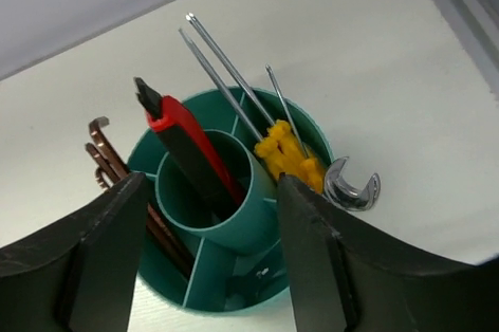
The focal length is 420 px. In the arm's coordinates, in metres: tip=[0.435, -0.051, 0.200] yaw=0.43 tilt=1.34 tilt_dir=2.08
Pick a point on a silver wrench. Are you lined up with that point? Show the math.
Silver wrench: at (352, 189)
Spot straight below the gripper: (303, 263)
Gap right in the image: about 0.046 m
Gap up in the image: about 0.019 m
Image right, in the arm's axes = (cos(yaw), sin(yaw)) = (cos(0.43), sin(0.43)) = (0.909, 0.417)
Image up, in the arm's axes = (-sin(yaw), cos(yaw)) = (-0.417, 0.909)
Move = gap right * image right + gap up * image up = 0.046 * (0.909, 0.417) + 0.019 * (-0.417, 0.909) = (0.034, 0.036) m
Goal = tip + move = (0.435, -0.051) + (0.034, 0.036) = (0.469, -0.015) m
Distance to move = sqrt(0.034^2 + 0.036^2) = 0.050 m
Lined up (within 0.02 m)? 0.050 >= 0.02, so no
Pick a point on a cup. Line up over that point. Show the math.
Cup: at (233, 300)
Spot straight below the gripper: (303, 263)
Gap right in the image: about -0.045 m
Gap up in the image: about -0.027 m
Image right, in the arm's axes = (cos(yaw), sin(yaw)) = (cos(0.43), sin(0.43)) = (0.909, 0.417)
Image up, in the arm's axes = (-sin(yaw), cos(yaw)) = (-0.417, 0.909)
Move = gap right * image right + gap up * image up = -0.045 * (0.909, 0.417) + (-0.027) * (-0.417, 0.909) = (-0.030, -0.043) m
Goal = tip + move = (0.435, -0.051) + (-0.030, -0.043) = (0.405, -0.094) m
Distance to move = sqrt((-0.030)^2 + (-0.043)^2) = 0.052 m
Already lined up (within 0.02 m)? 0.052 >= 0.02, so no
